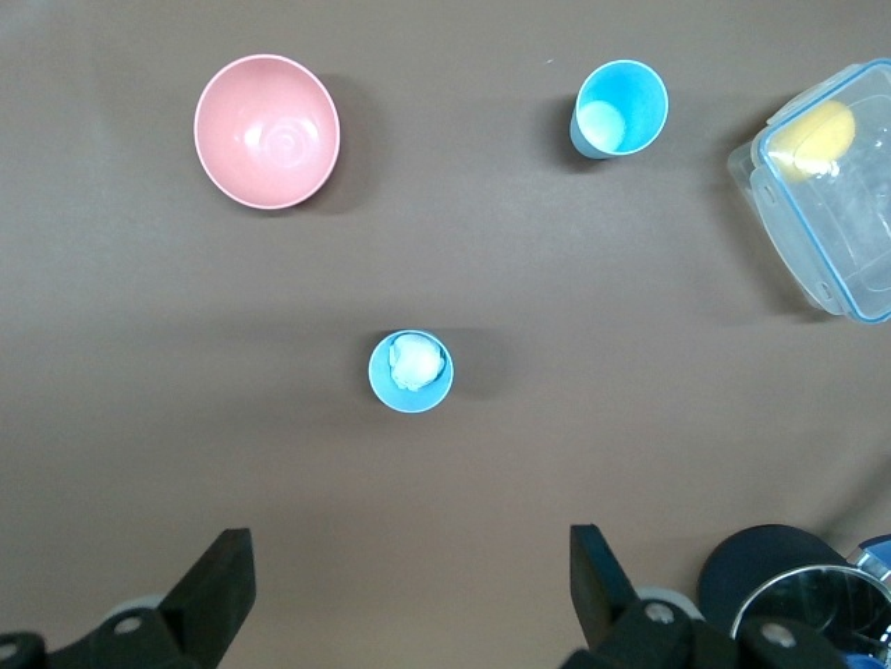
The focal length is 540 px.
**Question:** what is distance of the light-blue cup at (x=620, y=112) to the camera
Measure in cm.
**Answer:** 51.4 centimeters

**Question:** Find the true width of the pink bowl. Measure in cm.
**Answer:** 13.3 centimeters

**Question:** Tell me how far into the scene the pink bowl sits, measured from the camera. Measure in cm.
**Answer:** 52.4 centimeters

